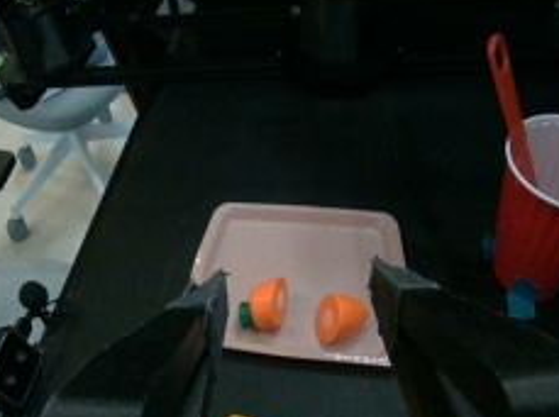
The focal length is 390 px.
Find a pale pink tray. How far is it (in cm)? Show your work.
Pixel: (318, 252)
Endpoints: (289, 357), (304, 209)
Size in pixels = sqrt((304 - 289)^2 + (357 - 209)^2) = 149 px
Real size: about 14.7 cm
Distance = focal length * real size / size in pixels = 390 * 14.7 / 149 = 38.5 cm
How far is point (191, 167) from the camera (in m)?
0.52
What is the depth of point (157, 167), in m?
0.52
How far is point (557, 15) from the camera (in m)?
0.70
